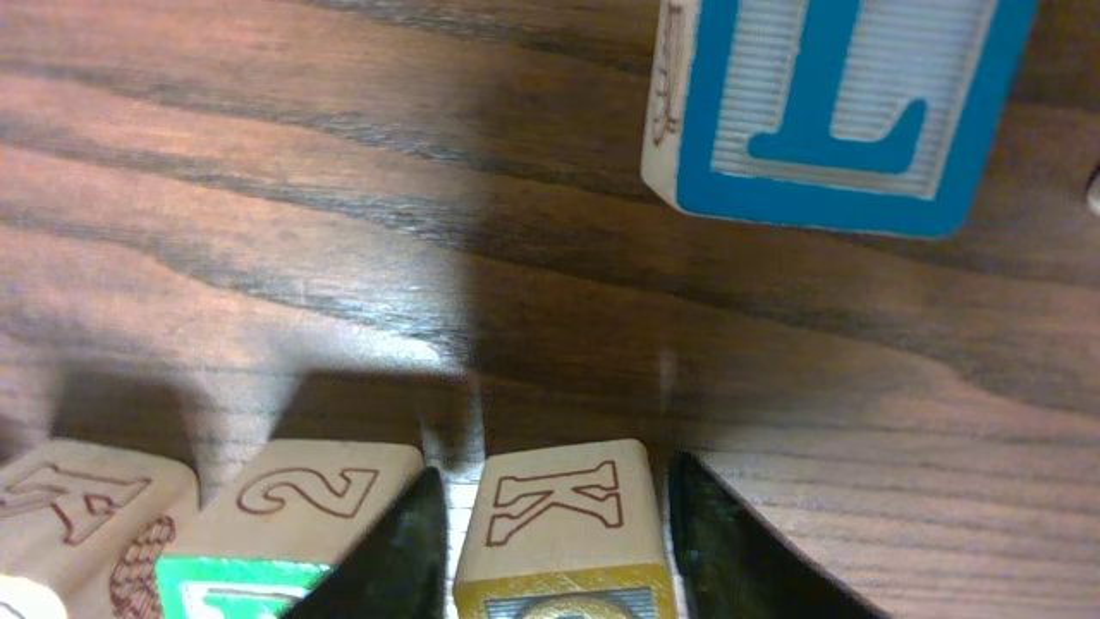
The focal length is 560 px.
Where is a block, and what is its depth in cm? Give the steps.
Position in the image: (562, 551)
Opposite edges: (468, 529), (660, 529)
Size in the image = 660 - 468 = 192 px
Physical size ≈ 2.8 cm
Distance from the camera = focal length * physical size / size in the image = 560 * 2.8 / 192 = 8.2 cm
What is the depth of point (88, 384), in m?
0.103
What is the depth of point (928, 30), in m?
0.051
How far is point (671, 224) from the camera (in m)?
0.088
